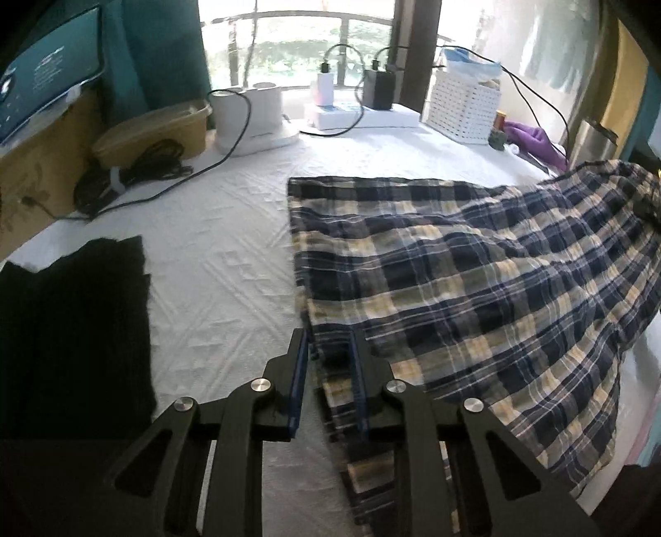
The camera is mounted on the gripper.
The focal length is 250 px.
- Not the pixel distance, the real one: how far is the spot at pixel 192,268 from the spot at pixel 238,162?
- about 0.153m
- Could you estimate how far the spot at pixel 387,131 is from the camera?
- about 0.340m
- Give me the difference in range between the spot at pixel 450,166 and the spot at pixel 235,333, the first being farther.
- about 0.152m
- Is the spot at pixel 192,268 less than 0.09m out from the lens?
- no
- What's the 3D distance the spot at pixel 450,166 to the spot at pixel 235,333?
- about 0.311m
- Which is nearer in depth, the spot at pixel 238,162 or the spot at pixel 425,336?
- the spot at pixel 425,336
- Estimate the camera's range to the spot at pixel 397,387.
- about 0.075m
- Report the point-to-point distance between the spot at pixel 425,336 and the spot at pixel 387,131.
- about 0.329m
